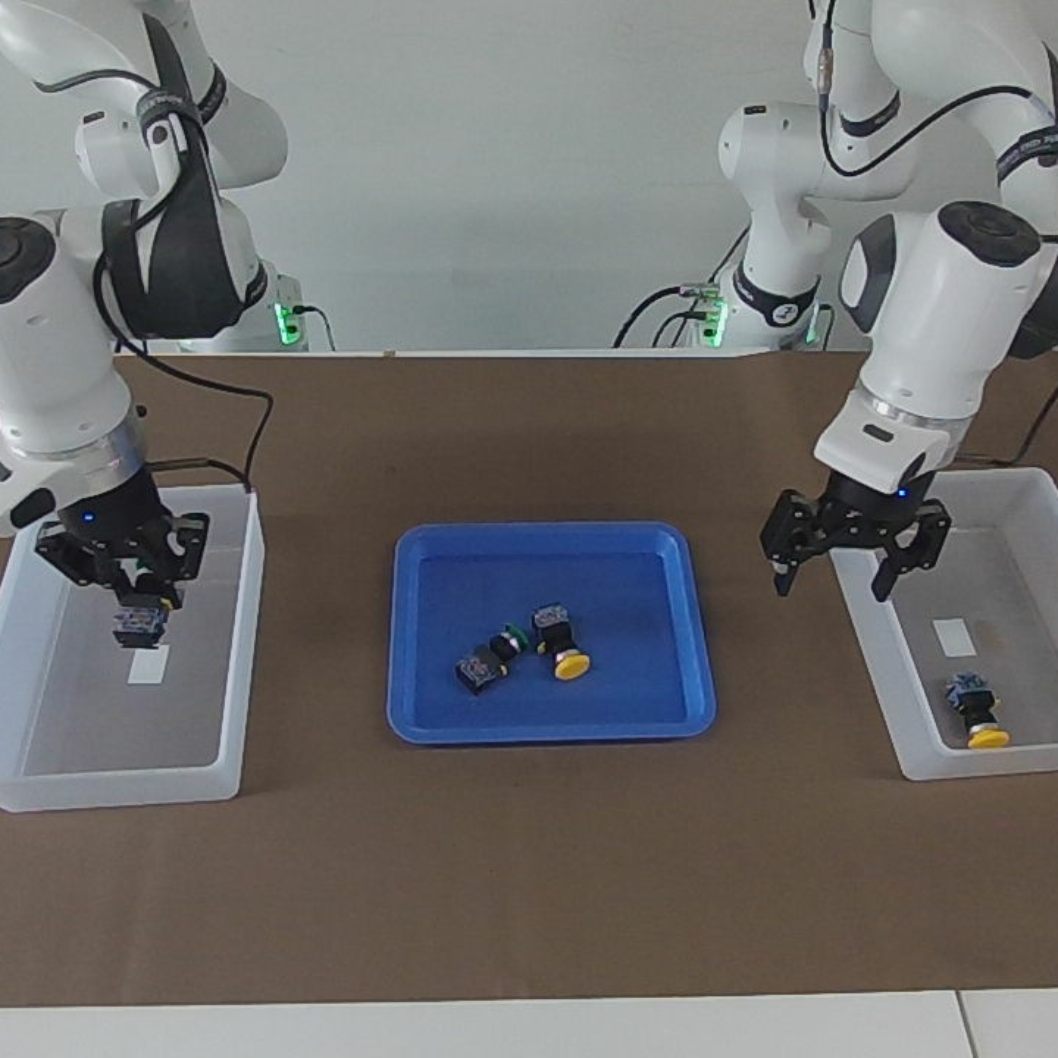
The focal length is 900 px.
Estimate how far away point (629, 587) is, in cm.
103.1
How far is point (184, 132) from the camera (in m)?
0.655
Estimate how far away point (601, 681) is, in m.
0.960
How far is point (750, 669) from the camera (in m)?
0.973
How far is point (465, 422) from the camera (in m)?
1.177
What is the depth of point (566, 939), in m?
0.810
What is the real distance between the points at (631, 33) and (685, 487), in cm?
87.5
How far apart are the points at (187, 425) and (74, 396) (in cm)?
59.7
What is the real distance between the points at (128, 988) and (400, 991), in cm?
23.5
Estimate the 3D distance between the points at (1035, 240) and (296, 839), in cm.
77.9
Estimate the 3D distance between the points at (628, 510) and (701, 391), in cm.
23.2
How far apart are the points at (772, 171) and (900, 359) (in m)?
0.602
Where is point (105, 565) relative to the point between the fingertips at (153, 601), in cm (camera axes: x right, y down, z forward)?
-1.2, -3.6, -6.9
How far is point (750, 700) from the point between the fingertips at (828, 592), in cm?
18.5
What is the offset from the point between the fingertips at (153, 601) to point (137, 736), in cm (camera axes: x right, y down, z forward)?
-5.6, 14.5, 10.1
